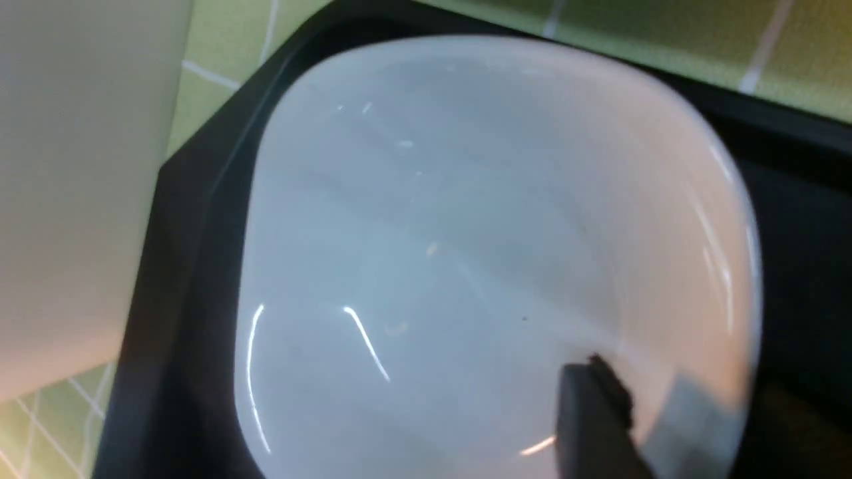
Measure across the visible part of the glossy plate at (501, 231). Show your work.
Real span: about 12.4 cm
Edges: (243, 257), (758, 257)
Span in the image = 758 - 243 = 515 px
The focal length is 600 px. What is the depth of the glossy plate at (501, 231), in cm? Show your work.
Depth = focal length * real span / span in the image = 600 * 12.4 / 515 = 14.4 cm
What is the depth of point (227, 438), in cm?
19.5
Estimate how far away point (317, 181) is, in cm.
16.2
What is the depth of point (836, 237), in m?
0.106
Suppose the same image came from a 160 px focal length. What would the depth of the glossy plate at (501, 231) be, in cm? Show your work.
Depth = focal length * real span / span in the image = 160 * 12.4 / 515 = 3.9 cm
